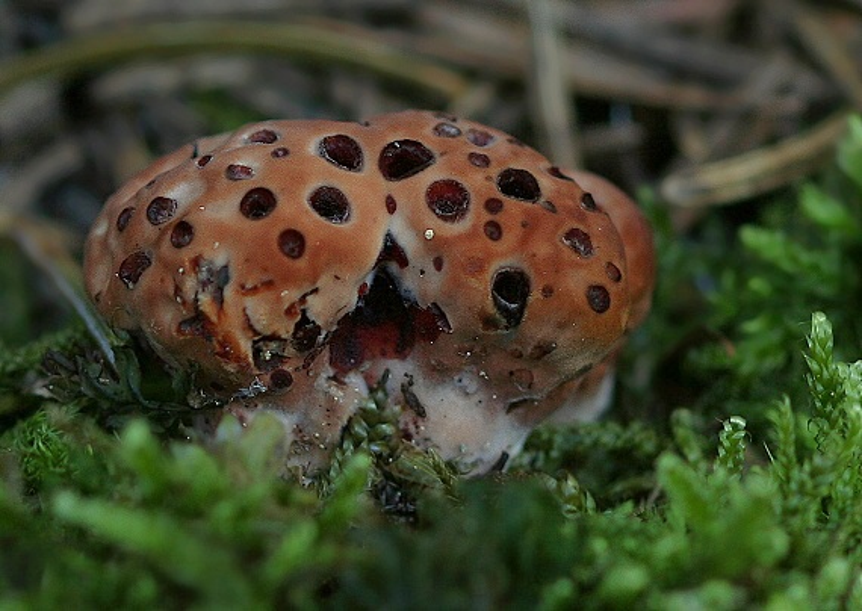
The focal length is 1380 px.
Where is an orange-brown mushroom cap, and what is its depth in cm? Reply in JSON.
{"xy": [375, 274], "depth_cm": 11.3}
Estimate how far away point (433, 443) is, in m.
0.117
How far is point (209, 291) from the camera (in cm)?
10.5
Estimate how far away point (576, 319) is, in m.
0.111
